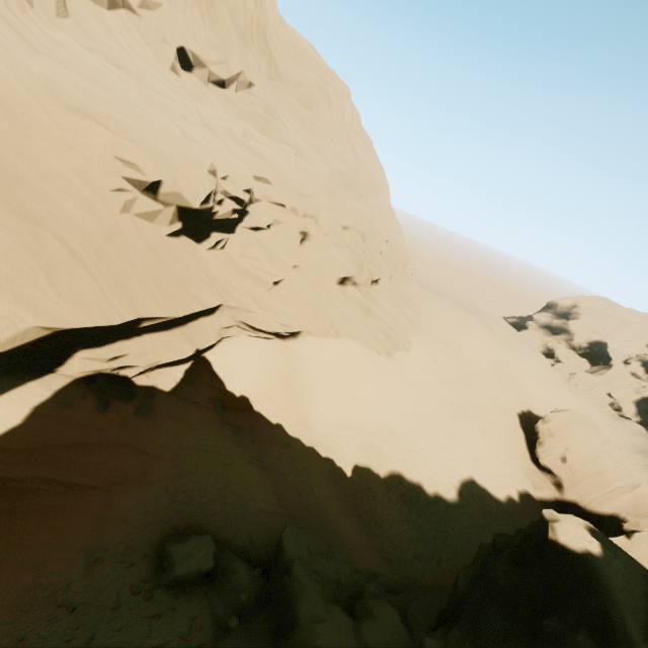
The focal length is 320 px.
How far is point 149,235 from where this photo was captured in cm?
1302

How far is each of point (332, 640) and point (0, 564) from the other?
8.93 m

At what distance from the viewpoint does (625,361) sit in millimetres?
59406

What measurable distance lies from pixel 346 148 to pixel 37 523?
29755 millimetres

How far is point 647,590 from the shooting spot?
7.72 metres

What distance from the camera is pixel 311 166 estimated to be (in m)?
21.2

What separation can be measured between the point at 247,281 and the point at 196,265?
150 inches

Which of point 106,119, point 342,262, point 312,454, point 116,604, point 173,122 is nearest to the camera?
point 116,604

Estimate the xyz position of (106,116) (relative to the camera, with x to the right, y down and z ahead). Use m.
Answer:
(-7.17, -6.84, 10.70)

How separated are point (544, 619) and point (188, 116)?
69.1ft

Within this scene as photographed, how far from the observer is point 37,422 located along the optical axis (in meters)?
10.1

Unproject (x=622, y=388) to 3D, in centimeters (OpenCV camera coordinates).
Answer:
(5113, 1103, 5556)

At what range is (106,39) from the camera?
13711 millimetres

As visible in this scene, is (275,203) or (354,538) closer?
(354,538)

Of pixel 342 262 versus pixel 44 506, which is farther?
pixel 342 262

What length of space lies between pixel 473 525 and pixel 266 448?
14756 millimetres

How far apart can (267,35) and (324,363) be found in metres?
23.0

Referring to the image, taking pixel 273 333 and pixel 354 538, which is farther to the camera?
pixel 273 333

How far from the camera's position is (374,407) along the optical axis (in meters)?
24.9

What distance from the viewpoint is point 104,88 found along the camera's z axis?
36.9ft

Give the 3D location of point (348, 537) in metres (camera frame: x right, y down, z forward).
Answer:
(1.22, 10.49, 15.95)

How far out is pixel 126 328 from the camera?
1232 centimetres

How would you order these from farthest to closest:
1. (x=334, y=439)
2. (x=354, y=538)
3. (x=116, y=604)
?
(x=334, y=439)
(x=354, y=538)
(x=116, y=604)
